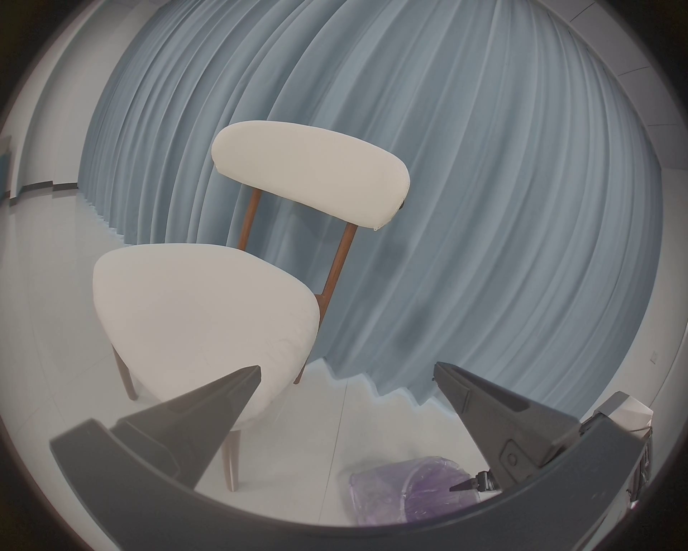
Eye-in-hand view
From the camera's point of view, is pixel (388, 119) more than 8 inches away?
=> yes
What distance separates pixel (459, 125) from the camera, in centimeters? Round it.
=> Roughly 41 centimeters from the viewpoint.
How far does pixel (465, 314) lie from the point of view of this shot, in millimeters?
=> I'd say 646 millimeters.
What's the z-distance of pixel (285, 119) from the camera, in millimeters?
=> Close to 478 millimeters.
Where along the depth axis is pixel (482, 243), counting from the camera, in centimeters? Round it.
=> The depth is 49 centimeters.
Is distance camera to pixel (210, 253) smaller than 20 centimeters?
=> no
